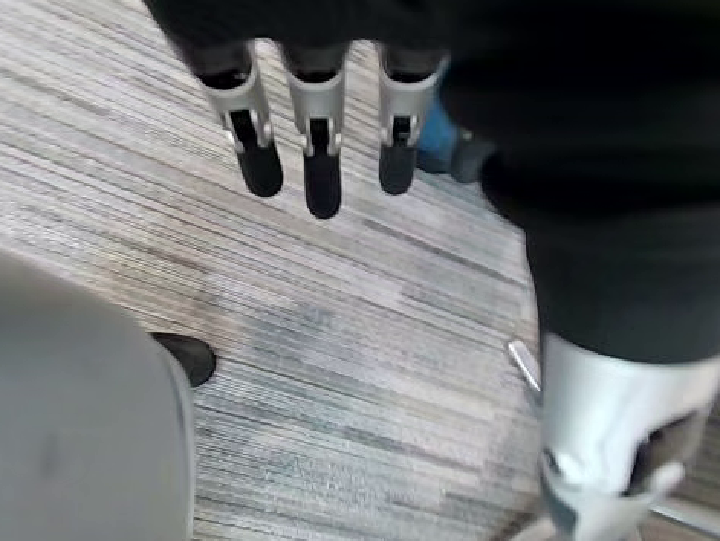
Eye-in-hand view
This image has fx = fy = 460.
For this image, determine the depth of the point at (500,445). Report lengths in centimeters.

about 64.9 centimeters

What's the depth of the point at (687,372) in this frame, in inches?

about 2.4 inches

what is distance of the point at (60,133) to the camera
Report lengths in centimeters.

about 53.0 centimeters

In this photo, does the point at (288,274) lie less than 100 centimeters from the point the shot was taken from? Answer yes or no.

yes

